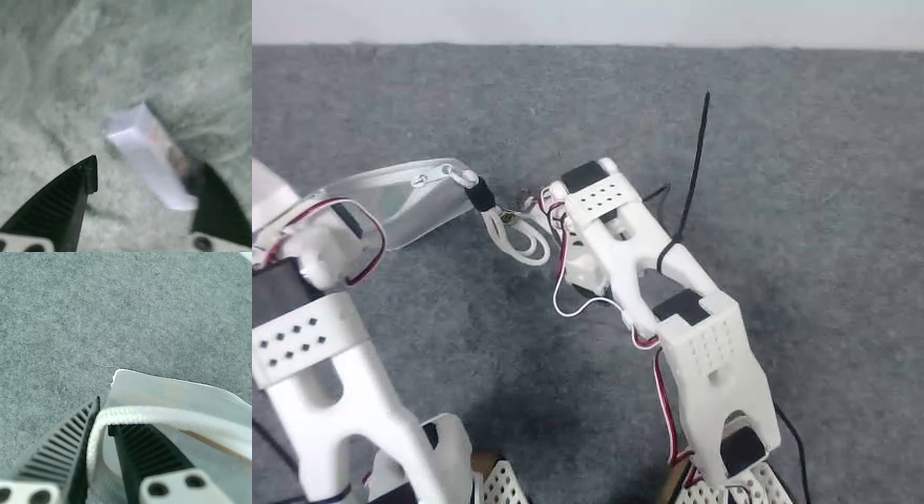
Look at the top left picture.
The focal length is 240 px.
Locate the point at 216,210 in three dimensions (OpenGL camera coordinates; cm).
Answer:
(3.5, -3.2, -9.2)

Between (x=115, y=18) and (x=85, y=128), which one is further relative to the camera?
(x=85, y=128)

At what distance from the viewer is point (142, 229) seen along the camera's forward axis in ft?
0.570

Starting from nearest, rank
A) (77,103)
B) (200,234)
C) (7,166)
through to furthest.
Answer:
(200,234), (77,103), (7,166)

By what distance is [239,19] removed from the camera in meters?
0.082

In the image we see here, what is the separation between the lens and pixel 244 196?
138 mm

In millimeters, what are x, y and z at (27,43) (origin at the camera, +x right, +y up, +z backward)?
(-40, 33, -96)

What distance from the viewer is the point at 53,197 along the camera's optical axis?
0.319 feet

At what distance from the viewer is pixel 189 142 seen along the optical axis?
0.118 meters

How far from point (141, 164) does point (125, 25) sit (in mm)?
70

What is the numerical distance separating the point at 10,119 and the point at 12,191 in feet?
0.220

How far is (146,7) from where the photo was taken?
0.083 meters

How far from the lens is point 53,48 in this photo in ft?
0.314

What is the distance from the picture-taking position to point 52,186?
4.05 inches

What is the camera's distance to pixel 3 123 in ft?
0.412

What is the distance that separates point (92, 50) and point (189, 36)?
0.037 m

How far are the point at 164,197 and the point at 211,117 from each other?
0.198 feet

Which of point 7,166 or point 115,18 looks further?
point 7,166

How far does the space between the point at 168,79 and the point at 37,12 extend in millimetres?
56

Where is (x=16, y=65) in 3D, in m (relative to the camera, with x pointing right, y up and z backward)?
(-0.048, 0.026, -0.102)

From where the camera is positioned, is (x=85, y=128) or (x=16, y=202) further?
(x=16, y=202)

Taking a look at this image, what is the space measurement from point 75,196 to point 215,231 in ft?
0.181

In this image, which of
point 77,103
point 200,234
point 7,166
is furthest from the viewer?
point 7,166
